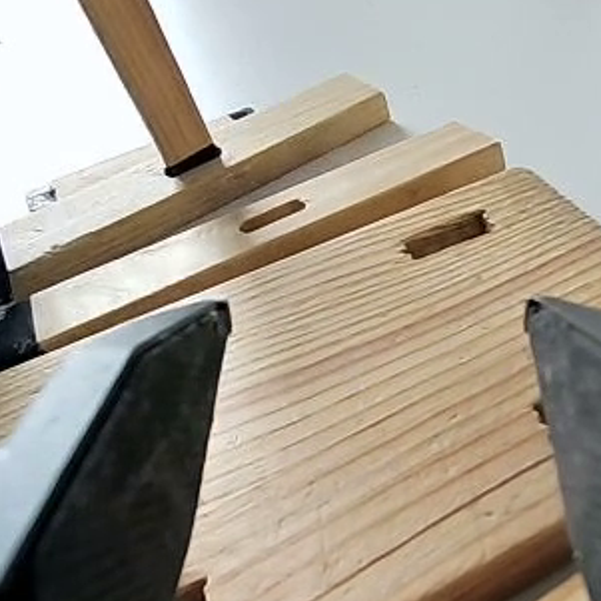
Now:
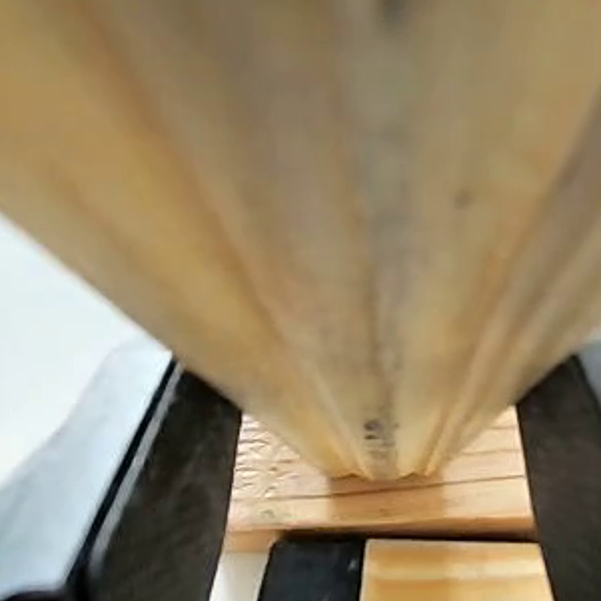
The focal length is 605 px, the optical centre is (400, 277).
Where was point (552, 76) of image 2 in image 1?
out of view
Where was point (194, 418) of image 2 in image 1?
on the gripper
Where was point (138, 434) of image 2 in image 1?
on the gripper
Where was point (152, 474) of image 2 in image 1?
on the gripper
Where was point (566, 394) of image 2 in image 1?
on the gripper
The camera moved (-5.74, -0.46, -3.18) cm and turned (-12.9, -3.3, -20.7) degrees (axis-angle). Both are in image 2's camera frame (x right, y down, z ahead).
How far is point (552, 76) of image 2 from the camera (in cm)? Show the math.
Same point in image 1: out of view, so can't triangulate
Depth ≈ 3.6 cm
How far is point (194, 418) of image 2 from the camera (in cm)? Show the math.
Same point in image 1: it moves with the camera, so can't triangulate
Depth ≈ 7.1 cm
